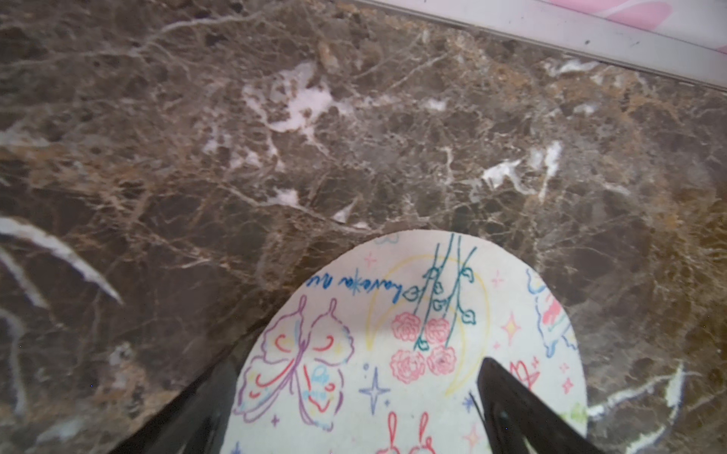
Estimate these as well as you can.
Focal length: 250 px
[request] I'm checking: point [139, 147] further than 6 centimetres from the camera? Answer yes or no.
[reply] Yes
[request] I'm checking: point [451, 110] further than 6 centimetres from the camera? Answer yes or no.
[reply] Yes
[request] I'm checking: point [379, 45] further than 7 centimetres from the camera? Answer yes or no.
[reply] Yes
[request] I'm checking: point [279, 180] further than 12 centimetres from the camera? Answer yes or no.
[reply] No
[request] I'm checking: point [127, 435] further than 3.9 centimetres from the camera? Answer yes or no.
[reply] Yes
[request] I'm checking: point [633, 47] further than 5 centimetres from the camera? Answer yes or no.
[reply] Yes
